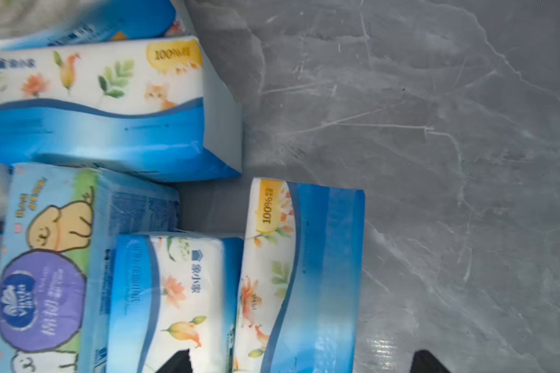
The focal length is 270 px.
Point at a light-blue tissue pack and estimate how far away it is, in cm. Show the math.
Pixel: (303, 243)
Edge pixels: (238, 307), (357, 319)
Size in pixels = √((357 − 238)² + (319 − 307)²) = 120 px
Actual size ≈ 6.5 cm
Distance = focal length × actual size ÷ size in pixels = 270 × 6.5 ÷ 120 = 14.6 cm
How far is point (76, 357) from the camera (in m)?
0.142
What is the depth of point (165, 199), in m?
0.212
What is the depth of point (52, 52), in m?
0.161
